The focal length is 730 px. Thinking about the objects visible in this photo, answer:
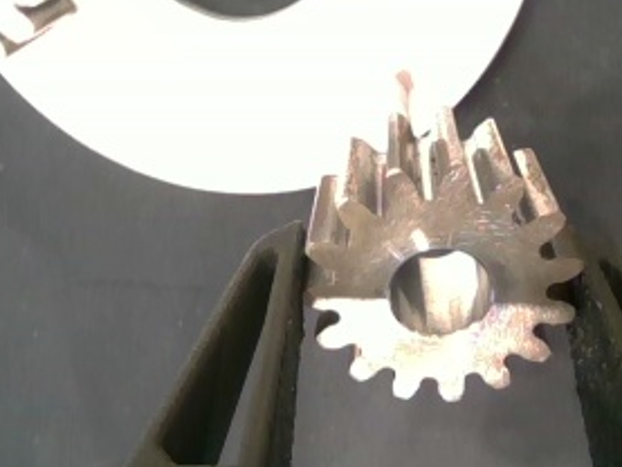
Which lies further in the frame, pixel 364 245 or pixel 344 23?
pixel 344 23

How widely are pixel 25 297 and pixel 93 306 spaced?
20mm

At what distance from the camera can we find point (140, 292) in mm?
226

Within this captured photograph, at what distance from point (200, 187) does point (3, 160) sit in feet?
0.185

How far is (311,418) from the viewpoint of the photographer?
0.245 m

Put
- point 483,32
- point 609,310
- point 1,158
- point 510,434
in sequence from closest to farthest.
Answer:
point 609,310 → point 483,32 → point 1,158 → point 510,434

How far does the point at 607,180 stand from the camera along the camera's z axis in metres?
0.200

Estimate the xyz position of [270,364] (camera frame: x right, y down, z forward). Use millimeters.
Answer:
(-5, 16, 89)

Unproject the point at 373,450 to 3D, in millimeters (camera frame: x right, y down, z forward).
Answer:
(22, 76, 251)

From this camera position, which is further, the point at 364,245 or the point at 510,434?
the point at 510,434

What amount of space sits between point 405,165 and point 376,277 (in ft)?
0.056

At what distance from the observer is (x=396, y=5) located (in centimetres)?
17.5

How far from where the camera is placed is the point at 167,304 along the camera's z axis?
227 mm

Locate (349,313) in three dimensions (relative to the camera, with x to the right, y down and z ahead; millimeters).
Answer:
(6, 12, 110)

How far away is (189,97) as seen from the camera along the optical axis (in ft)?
0.617

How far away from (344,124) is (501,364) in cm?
9.2

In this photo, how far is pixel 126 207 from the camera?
0.213m

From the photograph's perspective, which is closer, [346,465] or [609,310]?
[609,310]

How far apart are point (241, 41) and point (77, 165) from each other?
0.061 meters

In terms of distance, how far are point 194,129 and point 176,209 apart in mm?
29

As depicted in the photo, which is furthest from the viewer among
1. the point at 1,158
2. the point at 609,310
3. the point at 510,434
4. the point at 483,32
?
the point at 510,434

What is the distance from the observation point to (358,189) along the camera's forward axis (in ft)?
0.346

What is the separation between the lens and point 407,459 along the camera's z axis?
252mm
